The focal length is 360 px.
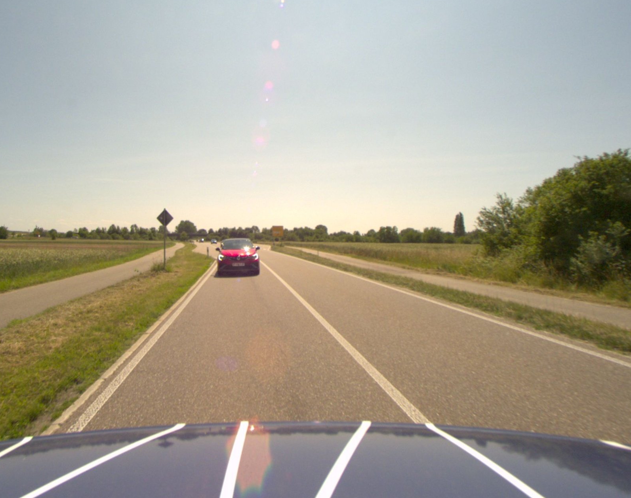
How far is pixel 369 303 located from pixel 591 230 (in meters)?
11.7

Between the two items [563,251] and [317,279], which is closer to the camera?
[317,279]

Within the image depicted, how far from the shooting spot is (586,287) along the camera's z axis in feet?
47.6

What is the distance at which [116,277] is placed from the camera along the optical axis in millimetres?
15029

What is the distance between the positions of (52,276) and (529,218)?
81.4 feet

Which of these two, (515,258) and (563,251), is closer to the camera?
(563,251)

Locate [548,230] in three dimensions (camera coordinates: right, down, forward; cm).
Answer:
(938, -82, 1733)

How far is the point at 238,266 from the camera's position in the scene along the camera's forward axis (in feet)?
47.2

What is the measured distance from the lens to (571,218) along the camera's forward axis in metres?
16.6

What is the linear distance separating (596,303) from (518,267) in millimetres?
5277

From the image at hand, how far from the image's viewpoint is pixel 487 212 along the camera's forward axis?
89.5 feet

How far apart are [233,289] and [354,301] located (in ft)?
13.6

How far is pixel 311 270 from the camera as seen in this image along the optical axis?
17961 millimetres

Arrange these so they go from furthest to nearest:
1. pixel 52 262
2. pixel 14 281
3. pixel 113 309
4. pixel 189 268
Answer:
pixel 189 268
pixel 52 262
pixel 14 281
pixel 113 309

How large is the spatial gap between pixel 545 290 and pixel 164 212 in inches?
620

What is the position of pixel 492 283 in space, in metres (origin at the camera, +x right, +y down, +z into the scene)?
(7.51, 1.53, 17.94)

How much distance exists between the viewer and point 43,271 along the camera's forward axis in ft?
47.7

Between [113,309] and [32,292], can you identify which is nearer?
[113,309]

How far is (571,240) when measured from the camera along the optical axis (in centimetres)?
1660

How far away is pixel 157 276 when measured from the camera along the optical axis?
1453 centimetres

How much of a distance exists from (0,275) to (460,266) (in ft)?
73.2

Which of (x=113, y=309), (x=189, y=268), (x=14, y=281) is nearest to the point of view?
(x=113, y=309)

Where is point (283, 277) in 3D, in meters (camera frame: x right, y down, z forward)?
(-1.50, 1.18, 15.07)
